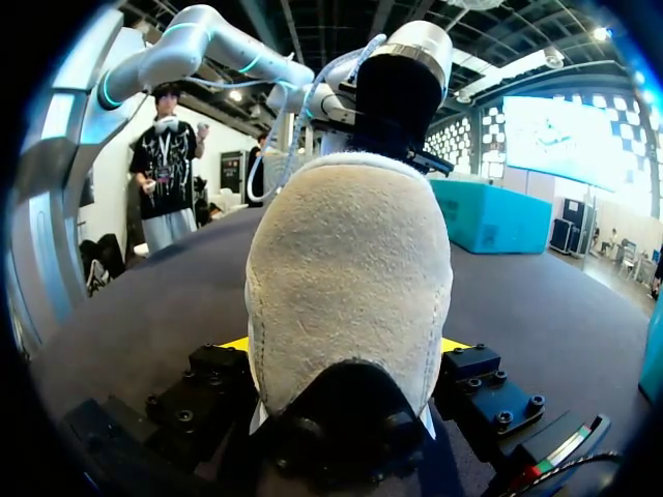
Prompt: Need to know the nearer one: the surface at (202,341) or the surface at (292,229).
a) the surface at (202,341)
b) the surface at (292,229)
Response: b

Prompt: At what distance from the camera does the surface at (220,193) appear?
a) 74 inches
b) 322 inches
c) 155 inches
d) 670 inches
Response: c

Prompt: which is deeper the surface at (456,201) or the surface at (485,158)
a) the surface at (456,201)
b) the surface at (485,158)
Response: b

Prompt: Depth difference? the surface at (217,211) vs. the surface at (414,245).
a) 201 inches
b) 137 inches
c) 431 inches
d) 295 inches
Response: b

